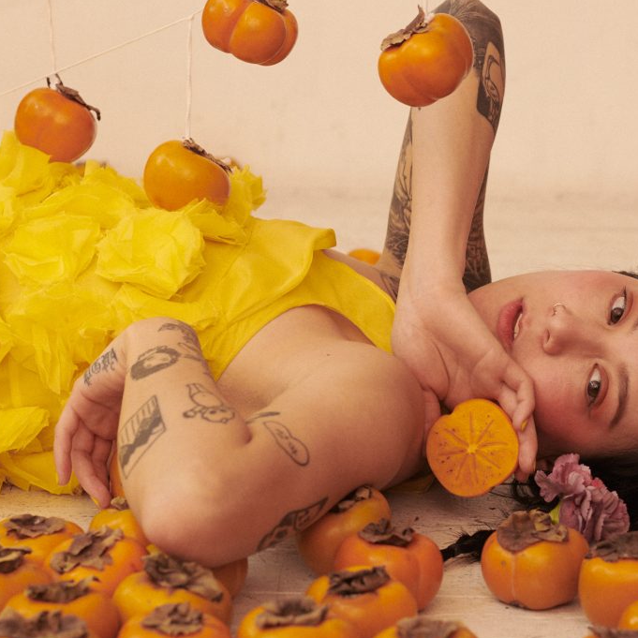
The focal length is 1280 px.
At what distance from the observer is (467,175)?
1825 millimetres

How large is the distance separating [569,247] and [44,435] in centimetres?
211

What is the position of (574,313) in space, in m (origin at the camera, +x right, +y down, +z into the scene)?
(0.33, -0.01, 1.62)

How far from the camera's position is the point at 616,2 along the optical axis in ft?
15.3

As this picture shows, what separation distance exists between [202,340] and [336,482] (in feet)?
0.99

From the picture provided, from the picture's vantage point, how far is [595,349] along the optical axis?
1.60 meters

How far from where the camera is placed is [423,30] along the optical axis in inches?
49.7

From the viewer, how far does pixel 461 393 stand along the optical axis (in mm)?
1651

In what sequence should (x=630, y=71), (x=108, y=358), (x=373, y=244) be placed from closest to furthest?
1. (x=108, y=358)
2. (x=373, y=244)
3. (x=630, y=71)

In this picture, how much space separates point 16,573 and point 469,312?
651 mm

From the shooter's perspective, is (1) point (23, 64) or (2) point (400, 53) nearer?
(2) point (400, 53)

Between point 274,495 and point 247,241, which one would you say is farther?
point 247,241

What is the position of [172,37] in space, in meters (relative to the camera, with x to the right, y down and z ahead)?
(-0.54, -1.05, 4.75)

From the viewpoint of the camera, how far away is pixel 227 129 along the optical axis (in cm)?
488

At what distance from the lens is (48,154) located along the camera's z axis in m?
1.70

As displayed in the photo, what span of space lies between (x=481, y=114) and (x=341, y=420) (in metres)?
0.67

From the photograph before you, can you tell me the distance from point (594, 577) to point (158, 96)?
3768mm

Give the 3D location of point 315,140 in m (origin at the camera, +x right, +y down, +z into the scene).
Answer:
(-0.01, -0.68, 4.87)

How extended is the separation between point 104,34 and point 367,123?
104cm

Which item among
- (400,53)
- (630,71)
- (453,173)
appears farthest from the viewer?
(630,71)

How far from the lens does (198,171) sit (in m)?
1.61

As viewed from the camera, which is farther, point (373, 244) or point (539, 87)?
point (539, 87)

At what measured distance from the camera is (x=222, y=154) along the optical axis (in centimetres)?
486
